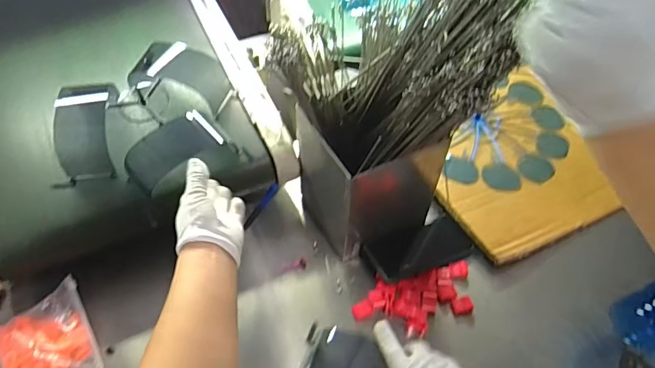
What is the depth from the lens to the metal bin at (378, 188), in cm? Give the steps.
Edge pixels: (296, 143), (449, 143)
True size parallel to the image plane ≈ 22.9 cm
Size in pixels = 449 - 296 = 153 px
Focal length ≈ 460 px
Distance from the camera = focal length × true size / size in pixels = 460 × 22.9 / 153 = 68.8 cm
